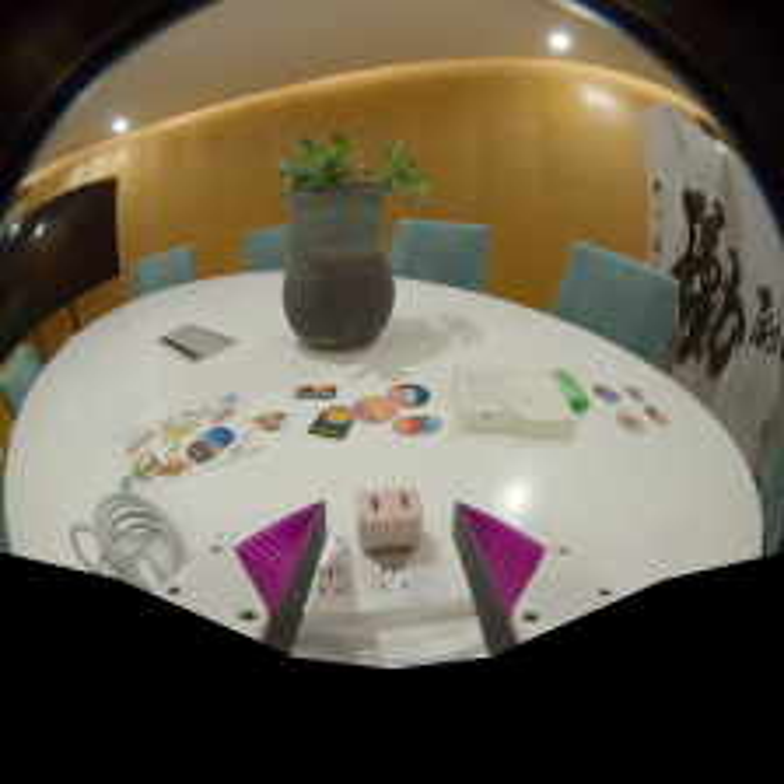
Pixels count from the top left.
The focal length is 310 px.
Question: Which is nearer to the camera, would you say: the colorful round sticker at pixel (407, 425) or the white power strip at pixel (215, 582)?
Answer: The white power strip is in front.

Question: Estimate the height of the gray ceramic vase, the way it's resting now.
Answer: It's 0.270 metres tall.

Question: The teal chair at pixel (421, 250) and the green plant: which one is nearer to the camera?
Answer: Looks like the green plant.

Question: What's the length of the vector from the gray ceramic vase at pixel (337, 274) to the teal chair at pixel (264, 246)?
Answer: About 1.325 metres, straight-line.

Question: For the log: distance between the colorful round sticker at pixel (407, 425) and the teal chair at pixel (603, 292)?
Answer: Around 0.985 metres.

